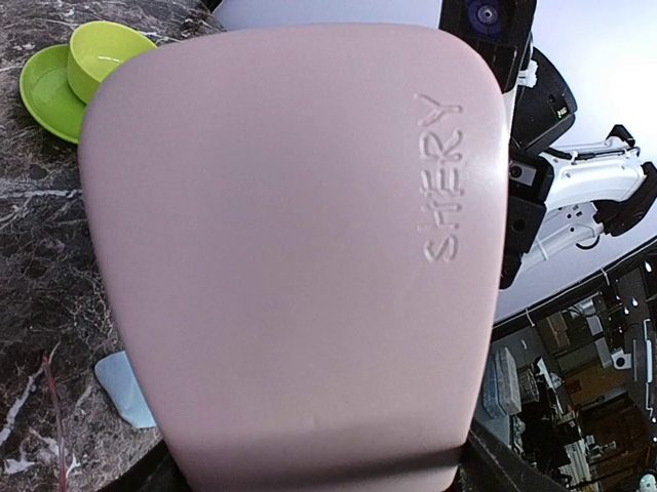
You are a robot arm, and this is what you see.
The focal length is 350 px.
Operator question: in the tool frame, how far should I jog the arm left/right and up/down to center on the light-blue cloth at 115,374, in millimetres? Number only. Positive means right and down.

[-134, 65]

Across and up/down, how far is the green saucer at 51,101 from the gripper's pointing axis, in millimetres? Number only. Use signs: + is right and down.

[-250, -112]

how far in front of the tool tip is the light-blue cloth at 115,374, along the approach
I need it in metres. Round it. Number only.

0.08

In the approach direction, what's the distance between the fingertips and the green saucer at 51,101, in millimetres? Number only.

209

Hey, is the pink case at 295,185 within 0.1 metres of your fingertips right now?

Yep

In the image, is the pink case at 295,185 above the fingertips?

Yep

